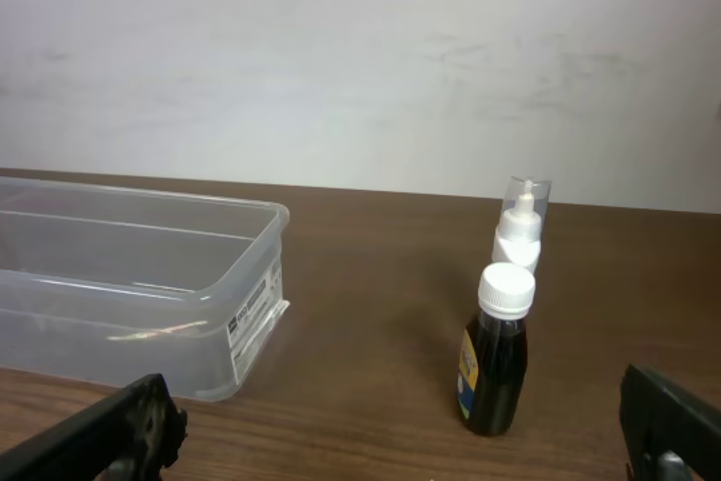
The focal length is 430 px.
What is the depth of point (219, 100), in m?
0.61
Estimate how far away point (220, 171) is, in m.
0.66
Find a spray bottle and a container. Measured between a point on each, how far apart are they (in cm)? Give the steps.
Spray bottle: pixel (521, 219), depth ≈ 29.9 cm
Container: pixel (103, 302), depth ≈ 25.8 cm
Difference across the image ≈ 26.9 cm
Depth difference = 29.9 − 25.8 = 4.1 cm
Total distance = √(difference across the image² + depth difference²) = √(26.9² + 4.1²) = 27.2 cm
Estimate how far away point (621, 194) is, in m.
0.60
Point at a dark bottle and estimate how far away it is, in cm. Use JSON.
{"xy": [497, 350], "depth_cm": 24.9}
